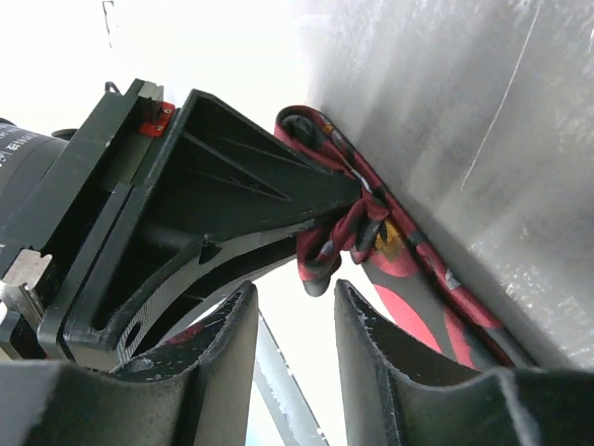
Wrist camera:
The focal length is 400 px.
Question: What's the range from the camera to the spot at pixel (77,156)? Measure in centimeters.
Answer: Its depth is about 12.2cm.

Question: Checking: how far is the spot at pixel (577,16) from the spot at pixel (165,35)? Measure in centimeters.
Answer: That's roughly 38.4cm.

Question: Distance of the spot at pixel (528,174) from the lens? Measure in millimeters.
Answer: Its depth is about 111mm.

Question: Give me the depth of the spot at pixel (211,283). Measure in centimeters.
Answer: I'd estimate 15.8cm.

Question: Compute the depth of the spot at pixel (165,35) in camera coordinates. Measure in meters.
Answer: It's 0.394m away.

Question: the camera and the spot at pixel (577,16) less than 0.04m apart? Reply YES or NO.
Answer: NO

